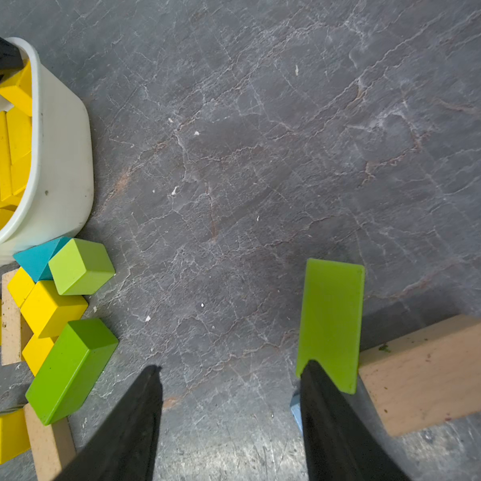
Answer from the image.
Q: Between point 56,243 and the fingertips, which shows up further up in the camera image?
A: point 56,243
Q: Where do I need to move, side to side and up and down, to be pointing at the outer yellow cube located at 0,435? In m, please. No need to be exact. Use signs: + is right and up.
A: [-0.17, -0.13]
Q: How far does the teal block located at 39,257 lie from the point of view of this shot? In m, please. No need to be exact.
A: 0.22
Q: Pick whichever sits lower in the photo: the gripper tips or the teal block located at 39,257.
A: the gripper tips
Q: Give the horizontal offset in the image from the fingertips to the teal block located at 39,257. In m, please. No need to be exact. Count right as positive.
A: -0.15
